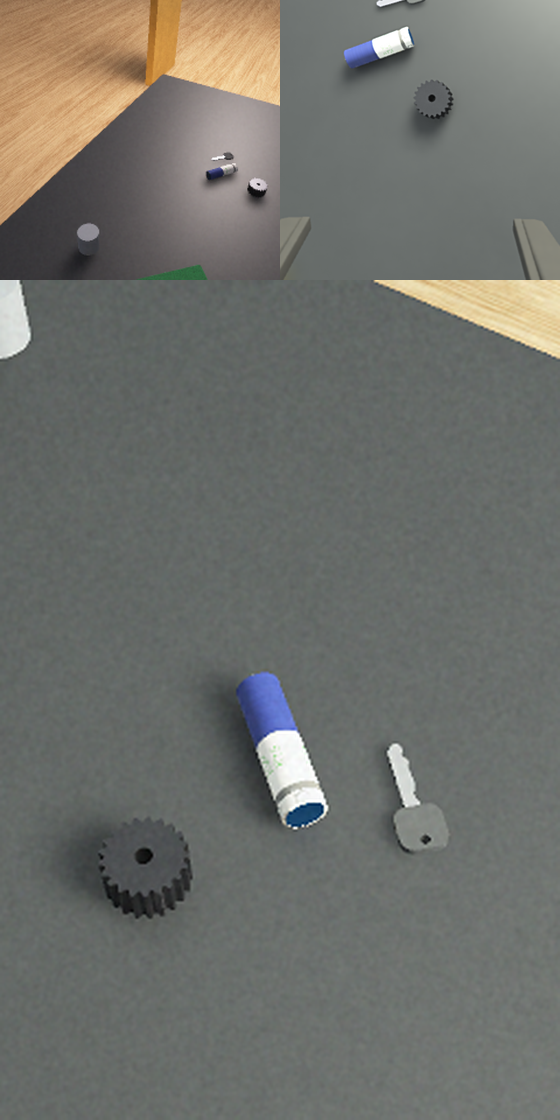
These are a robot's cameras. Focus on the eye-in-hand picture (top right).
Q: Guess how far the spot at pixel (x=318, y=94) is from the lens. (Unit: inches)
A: 15.8
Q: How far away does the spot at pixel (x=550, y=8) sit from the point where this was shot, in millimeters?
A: 350
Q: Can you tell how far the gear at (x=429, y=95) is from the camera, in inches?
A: 14.0
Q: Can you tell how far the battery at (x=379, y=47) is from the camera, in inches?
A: 14.5
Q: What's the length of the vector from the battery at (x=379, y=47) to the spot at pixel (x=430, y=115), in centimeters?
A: 8.1
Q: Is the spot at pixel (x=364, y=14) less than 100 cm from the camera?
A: Yes.
